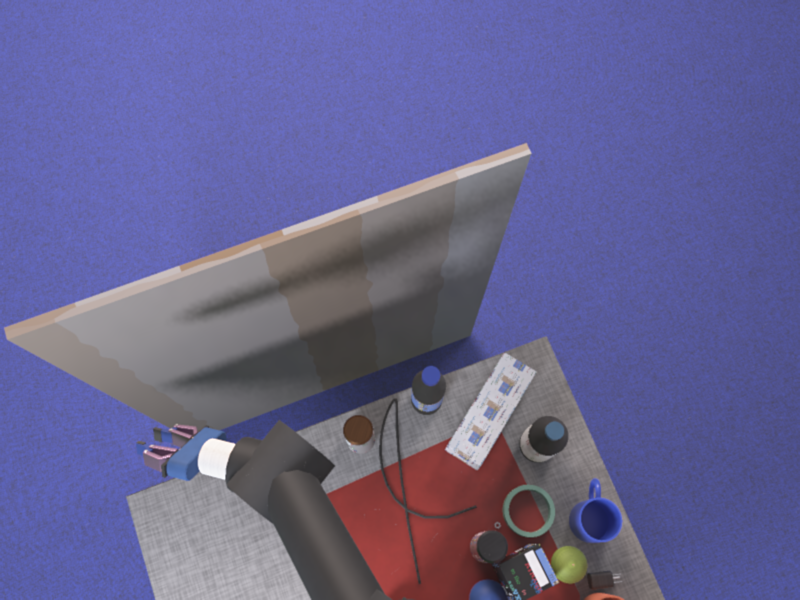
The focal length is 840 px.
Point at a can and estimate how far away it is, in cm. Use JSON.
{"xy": [359, 434], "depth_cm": 144.9}
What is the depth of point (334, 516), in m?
1.136
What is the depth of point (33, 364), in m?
2.485
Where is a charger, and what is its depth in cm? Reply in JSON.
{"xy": [601, 579], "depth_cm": 147.9}
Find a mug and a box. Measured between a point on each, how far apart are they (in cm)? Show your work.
Mug: pixel (595, 517), depth ≈ 153.6 cm
Box: pixel (490, 411), depth ≈ 152.9 cm
Gap in the image plane ≈ 27.4 cm
Depth gap = 153.6 − 152.9 = 0.7 cm
Total distance = √(gap in the image plane² + depth gap²) = √(27.4² + 0.7²) = 27.4 cm
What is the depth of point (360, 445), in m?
1.452
